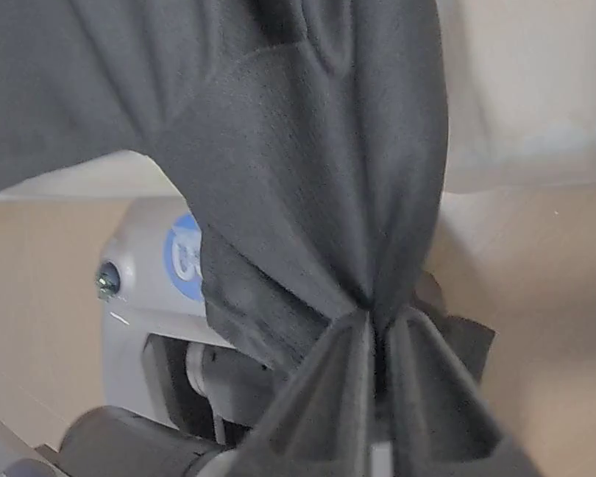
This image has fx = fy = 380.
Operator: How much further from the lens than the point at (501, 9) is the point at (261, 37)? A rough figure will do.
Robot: 3 cm
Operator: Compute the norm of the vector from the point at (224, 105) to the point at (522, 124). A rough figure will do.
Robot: 11 cm
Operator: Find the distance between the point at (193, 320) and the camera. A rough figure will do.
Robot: 43 cm
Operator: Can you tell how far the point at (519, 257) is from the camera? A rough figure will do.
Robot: 44 cm
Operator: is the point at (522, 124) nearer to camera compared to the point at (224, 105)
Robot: yes
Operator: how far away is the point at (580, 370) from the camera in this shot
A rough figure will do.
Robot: 43 cm
